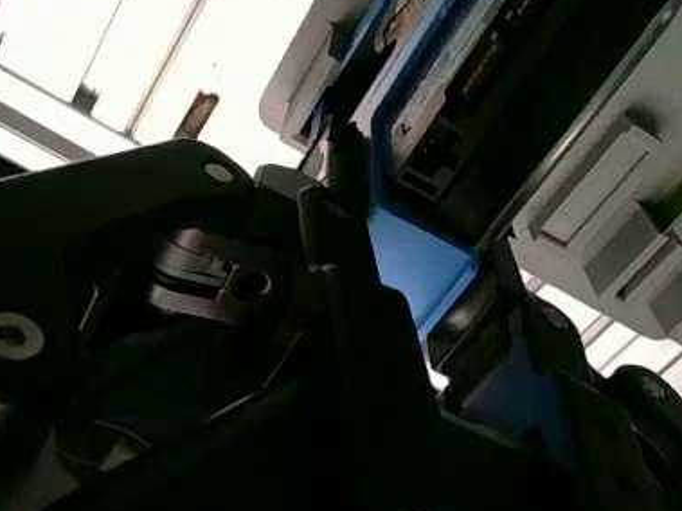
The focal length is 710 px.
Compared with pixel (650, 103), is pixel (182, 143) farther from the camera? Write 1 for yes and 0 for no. 0
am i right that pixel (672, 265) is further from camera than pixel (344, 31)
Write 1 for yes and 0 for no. 1
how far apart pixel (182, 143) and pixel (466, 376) approx. 6.1 centimeters
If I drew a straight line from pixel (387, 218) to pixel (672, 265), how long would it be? approx. 20.6 centimeters
